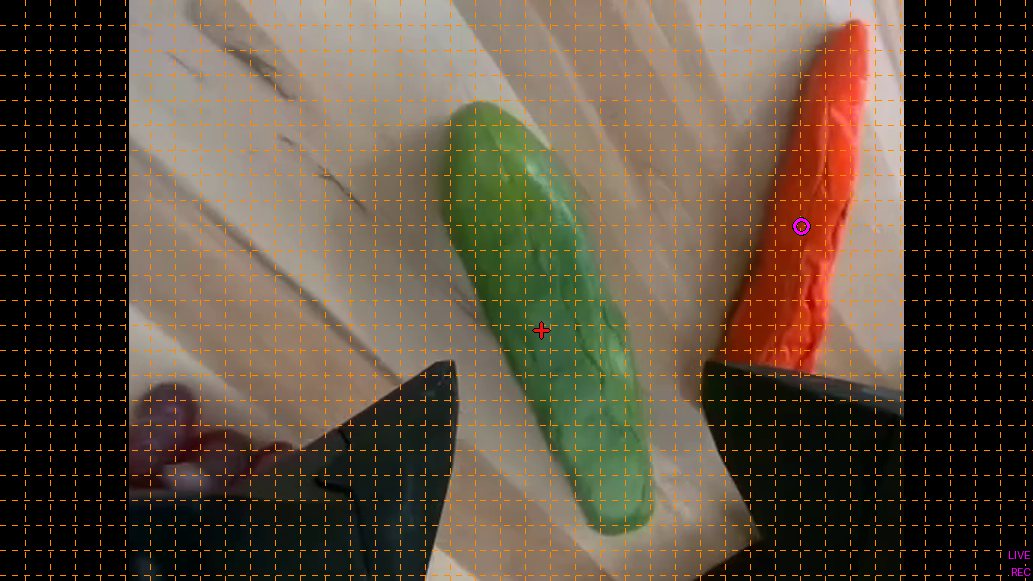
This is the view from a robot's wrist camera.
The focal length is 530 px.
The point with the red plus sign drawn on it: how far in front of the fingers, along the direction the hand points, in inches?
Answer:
1.5
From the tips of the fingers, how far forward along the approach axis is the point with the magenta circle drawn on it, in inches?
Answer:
2.5
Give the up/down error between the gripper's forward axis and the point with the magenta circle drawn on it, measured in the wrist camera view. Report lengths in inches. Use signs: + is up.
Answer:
0.7
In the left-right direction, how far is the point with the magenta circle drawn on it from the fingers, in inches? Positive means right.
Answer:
2.9
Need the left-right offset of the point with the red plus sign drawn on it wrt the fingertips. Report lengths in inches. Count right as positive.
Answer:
-0.3
